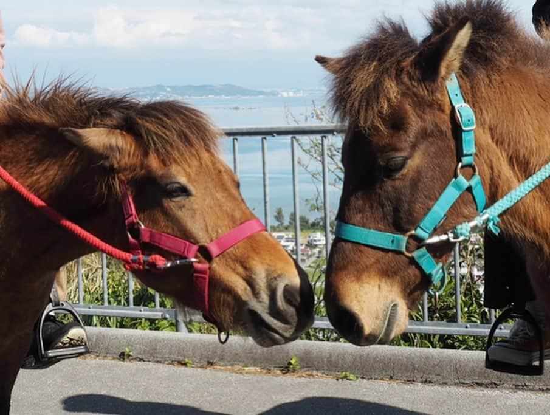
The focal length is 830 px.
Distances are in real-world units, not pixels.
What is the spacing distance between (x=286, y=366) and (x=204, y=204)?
319 cm

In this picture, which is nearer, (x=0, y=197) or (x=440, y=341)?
(x=0, y=197)

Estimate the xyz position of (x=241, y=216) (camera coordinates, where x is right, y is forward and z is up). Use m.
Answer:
(-0.14, 3.39, -0.04)

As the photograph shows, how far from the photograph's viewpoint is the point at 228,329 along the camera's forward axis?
3.45 m

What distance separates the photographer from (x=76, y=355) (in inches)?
179

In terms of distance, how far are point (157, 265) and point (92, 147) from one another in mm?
535

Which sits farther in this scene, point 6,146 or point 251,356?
point 251,356

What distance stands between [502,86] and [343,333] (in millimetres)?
1209

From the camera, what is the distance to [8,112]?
367cm

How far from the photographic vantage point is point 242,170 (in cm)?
683

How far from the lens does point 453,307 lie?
651 cm

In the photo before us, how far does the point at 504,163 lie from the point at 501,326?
283 cm

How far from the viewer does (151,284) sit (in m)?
3.48

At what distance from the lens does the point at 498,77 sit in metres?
3.42

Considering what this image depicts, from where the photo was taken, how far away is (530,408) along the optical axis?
5.28 m

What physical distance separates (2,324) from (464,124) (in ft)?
7.10

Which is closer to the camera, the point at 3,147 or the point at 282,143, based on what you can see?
the point at 3,147

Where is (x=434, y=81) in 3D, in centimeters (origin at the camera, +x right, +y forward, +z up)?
(63, 330, 50)

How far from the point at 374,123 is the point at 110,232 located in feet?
3.87

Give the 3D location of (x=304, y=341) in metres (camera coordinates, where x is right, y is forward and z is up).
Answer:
(0.22, 6.27, -1.02)

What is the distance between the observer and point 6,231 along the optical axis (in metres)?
3.55
